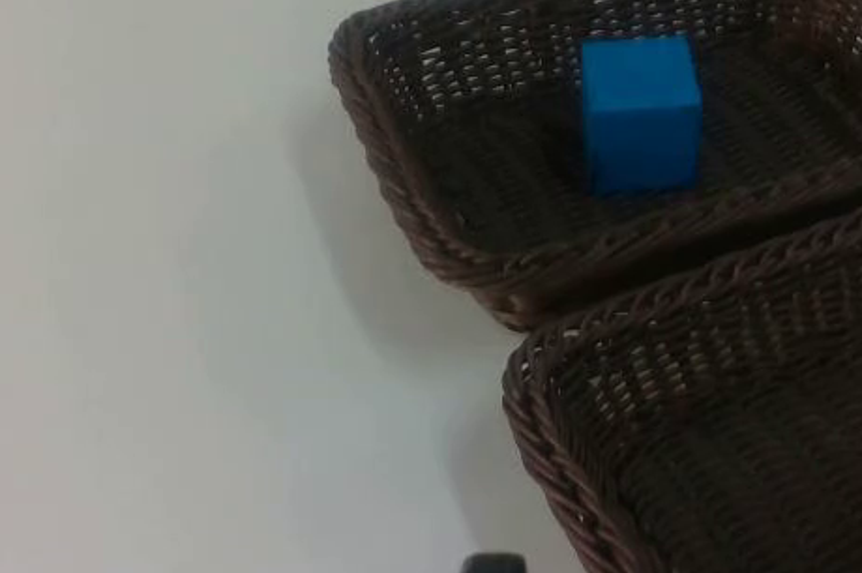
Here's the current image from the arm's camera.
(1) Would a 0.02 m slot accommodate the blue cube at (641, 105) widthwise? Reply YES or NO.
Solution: NO
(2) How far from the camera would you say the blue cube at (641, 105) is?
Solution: 0.503 m
